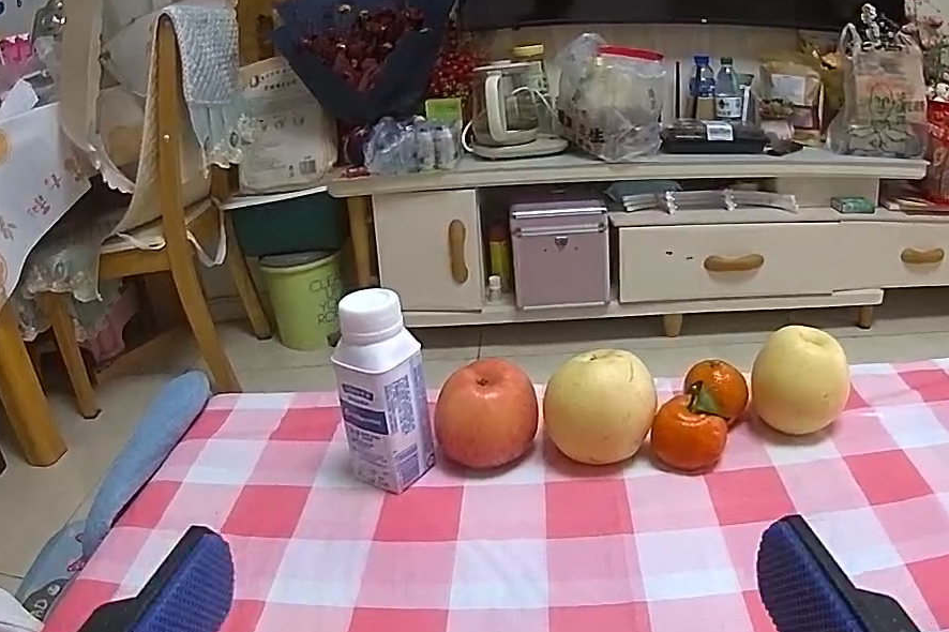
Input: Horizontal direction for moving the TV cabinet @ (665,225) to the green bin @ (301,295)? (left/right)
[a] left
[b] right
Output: [a] left
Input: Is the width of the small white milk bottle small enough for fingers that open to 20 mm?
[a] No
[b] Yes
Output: [a] No
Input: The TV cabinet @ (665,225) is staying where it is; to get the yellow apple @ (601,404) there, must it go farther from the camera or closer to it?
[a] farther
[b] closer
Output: [a] farther
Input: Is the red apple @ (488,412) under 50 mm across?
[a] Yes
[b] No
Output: [b] No
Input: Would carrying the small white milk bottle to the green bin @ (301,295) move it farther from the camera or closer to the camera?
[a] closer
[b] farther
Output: [b] farther
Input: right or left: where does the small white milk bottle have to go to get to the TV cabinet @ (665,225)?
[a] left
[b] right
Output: [b] right
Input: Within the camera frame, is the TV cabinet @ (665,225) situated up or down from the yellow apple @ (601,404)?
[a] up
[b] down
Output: [a] up
